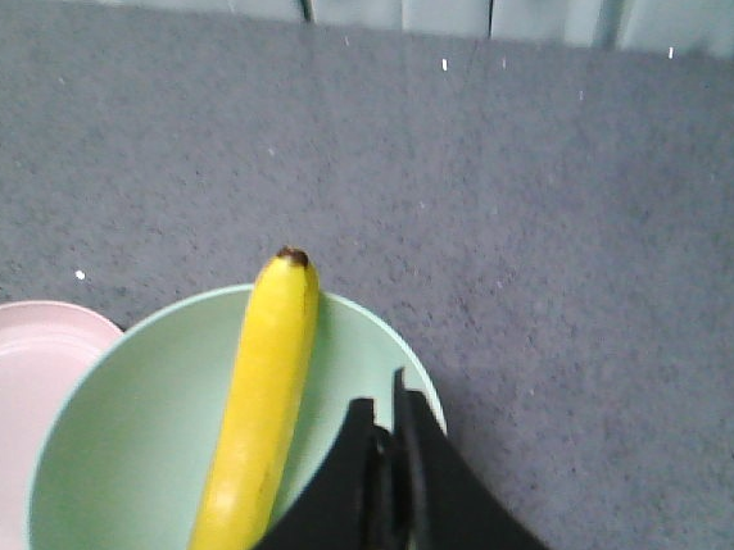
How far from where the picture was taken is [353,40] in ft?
2.23

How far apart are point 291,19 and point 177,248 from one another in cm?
33.2

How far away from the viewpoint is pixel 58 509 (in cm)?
31.0

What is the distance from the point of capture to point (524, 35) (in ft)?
2.15

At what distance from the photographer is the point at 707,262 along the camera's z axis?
47.2 centimetres

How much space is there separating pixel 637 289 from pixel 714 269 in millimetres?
61

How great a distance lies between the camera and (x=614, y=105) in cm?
58.8

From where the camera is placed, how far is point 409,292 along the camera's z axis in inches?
18.68

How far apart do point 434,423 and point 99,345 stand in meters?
0.39

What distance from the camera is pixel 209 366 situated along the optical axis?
1.239 feet

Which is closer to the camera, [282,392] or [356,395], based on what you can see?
[282,392]

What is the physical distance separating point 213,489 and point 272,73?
1.488 ft

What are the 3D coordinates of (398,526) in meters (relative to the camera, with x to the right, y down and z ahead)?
(0.005, 0.040, 0.100)

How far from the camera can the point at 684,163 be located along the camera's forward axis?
21.12 inches

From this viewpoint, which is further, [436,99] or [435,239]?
[436,99]

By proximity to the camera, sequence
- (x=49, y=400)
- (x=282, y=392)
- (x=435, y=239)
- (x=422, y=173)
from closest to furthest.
(x=282, y=392) < (x=49, y=400) < (x=435, y=239) < (x=422, y=173)

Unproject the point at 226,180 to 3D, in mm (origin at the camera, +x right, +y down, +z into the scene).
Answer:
(-125, -84, 565)

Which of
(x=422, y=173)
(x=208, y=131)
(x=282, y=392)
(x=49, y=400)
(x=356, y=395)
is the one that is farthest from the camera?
(x=208, y=131)

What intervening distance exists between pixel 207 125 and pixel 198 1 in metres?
0.20

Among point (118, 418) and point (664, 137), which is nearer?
point (118, 418)

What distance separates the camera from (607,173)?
21.12 inches

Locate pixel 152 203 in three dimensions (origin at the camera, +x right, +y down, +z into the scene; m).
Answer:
(-0.186, -0.062, 0.552)

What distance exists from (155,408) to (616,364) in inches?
11.61
